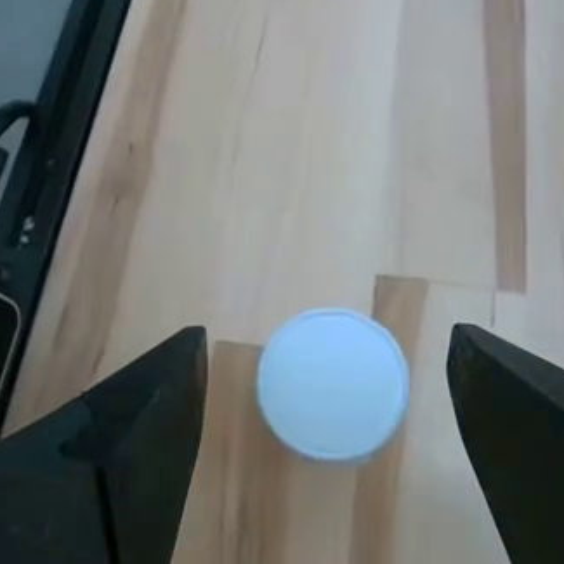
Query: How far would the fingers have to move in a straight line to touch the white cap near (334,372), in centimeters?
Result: 1.4 centimeters
